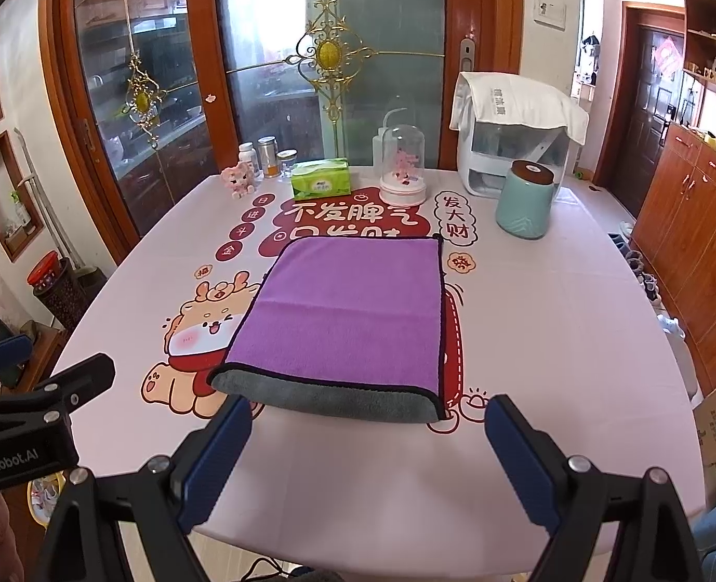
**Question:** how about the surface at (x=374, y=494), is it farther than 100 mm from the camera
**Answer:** Yes

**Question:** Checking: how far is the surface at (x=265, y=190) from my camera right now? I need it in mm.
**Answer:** 781 mm

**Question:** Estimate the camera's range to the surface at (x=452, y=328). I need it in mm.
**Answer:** 430 mm

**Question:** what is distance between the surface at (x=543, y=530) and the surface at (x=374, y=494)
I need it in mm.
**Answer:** 195 mm

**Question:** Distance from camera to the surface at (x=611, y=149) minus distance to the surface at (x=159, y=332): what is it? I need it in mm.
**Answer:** 1745 mm

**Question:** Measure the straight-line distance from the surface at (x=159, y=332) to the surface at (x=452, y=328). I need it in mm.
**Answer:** 466 mm

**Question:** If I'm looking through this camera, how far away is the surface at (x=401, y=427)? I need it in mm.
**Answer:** 333 mm

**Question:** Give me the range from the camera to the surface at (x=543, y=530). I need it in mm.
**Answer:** 222 mm

